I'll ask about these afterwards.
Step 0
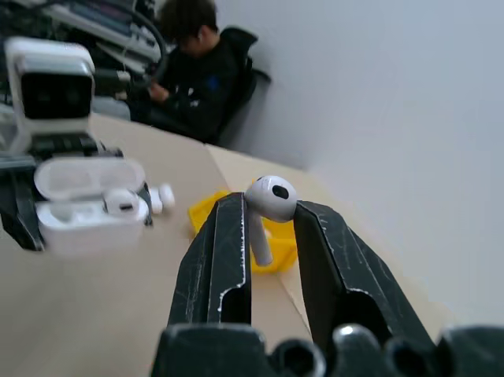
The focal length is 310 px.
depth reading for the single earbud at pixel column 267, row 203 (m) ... 0.093
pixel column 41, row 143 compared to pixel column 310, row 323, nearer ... pixel column 310, row 323
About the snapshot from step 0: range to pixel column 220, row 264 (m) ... 0.062
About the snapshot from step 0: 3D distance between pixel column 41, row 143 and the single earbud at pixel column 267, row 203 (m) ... 0.179
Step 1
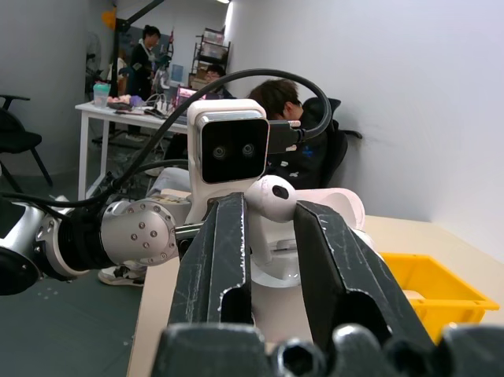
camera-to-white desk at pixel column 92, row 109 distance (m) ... 1.588
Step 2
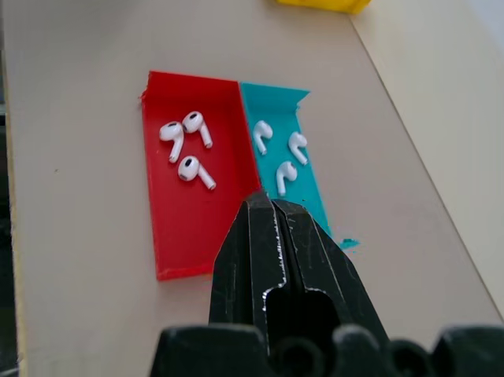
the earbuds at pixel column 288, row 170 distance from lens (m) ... 0.271
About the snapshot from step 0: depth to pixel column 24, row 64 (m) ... 0.171
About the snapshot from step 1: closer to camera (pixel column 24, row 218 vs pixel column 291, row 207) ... pixel column 291, row 207
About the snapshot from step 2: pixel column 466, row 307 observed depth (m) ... 0.303
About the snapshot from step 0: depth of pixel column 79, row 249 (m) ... 0.157
